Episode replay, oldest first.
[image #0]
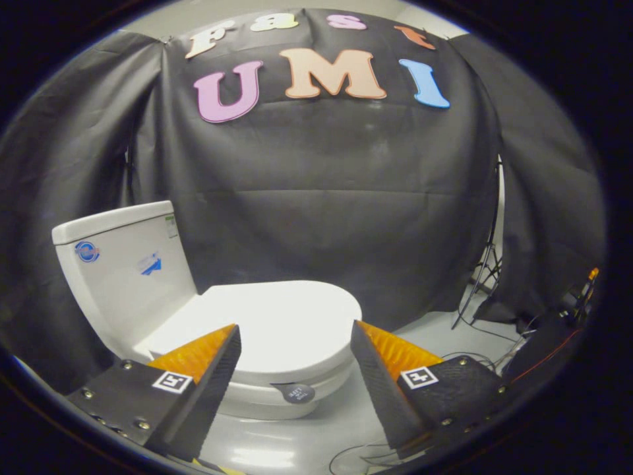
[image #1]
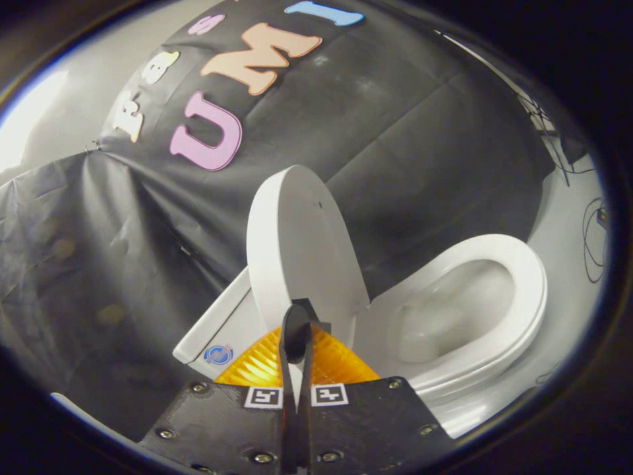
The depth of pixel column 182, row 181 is 749 mm.
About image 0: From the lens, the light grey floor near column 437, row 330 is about 700 mm away.
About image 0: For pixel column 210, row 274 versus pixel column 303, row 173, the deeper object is pixel column 210, row 274.
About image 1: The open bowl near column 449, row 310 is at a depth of 389 mm.
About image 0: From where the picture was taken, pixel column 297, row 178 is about 686 mm away.
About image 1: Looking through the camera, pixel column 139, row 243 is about 612 mm away.
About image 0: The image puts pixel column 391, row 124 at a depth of 617 mm.
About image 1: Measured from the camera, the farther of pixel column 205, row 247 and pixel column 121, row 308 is pixel column 205, row 247.
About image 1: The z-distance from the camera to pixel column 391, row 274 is 752 mm.
